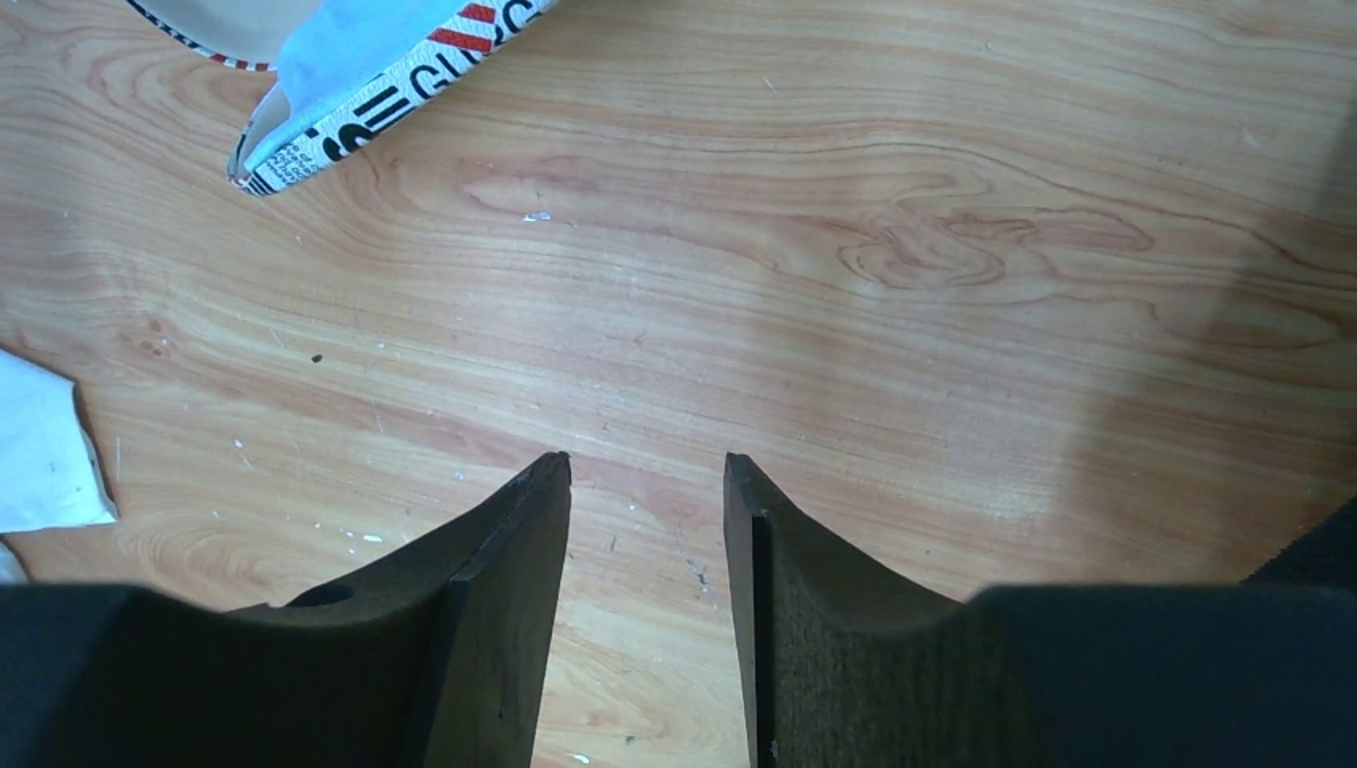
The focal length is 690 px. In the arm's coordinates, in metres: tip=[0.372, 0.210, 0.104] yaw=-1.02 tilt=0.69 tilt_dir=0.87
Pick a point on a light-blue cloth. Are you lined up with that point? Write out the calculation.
Light-blue cloth: pixel (360, 32)
Where the gripper would land if it went straight down: (717, 388)
Offset right in the image ≈ -0.090 m
Offset up in the image ≈ 0.102 m
Image right, in the arm's axes = (cos(yaw), sin(yaw)) = (cos(-1.02), sin(-1.02)) = (0.523, -0.852)
Image up, in the arm's axes = (-sin(yaw), cos(yaw)) = (0.852, 0.523)
Move = offset right × image right + offset up × image up = -0.090 × (0.523, -0.852) + 0.102 × (0.852, 0.523) = (0.040, 0.130) m
New position = tip + move = (0.372, 0.210) + (0.040, 0.130) = (0.412, 0.340) m
Distance to move = √(0.040² + 0.130²) = 0.136 m
Lined up (within 0.02 m)? 0.136 ≥ 0.02, so no
